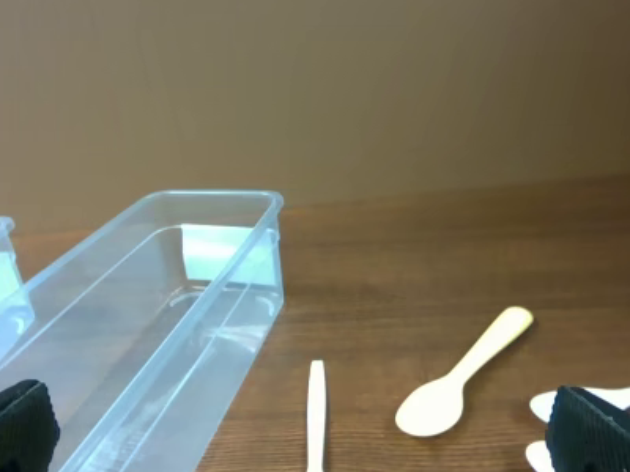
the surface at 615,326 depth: 37.9cm
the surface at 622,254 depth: 46.3cm
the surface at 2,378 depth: 30.0cm
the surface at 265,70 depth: 54.8cm
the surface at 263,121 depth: 57.6cm
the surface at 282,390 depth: 35.3cm
